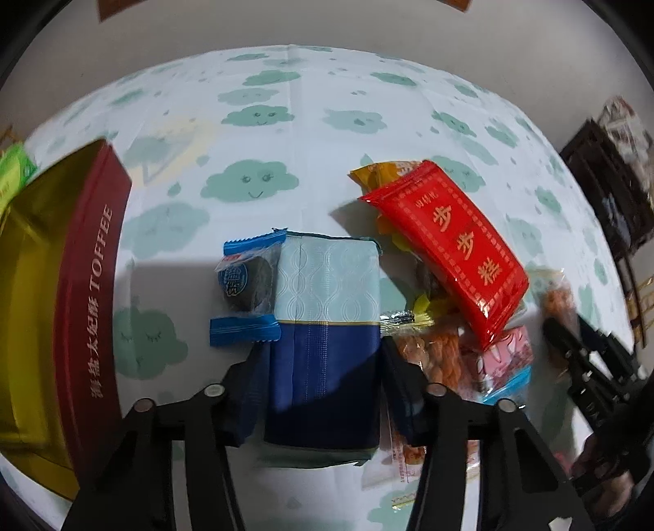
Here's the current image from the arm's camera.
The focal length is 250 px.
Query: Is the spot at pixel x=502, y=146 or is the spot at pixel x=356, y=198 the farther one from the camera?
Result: the spot at pixel x=502, y=146
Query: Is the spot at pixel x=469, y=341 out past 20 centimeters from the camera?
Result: nope
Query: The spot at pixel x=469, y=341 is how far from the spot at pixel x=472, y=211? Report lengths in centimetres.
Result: 7.6 centimeters
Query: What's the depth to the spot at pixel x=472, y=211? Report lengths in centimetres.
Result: 12.9 centimeters
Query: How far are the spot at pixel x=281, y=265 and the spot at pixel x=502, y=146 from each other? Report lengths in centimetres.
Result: 35.6 centimeters
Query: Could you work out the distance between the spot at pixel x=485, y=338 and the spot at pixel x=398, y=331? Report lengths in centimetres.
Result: 4.9 centimeters
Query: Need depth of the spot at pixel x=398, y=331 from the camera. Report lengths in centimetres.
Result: 12.9 centimeters
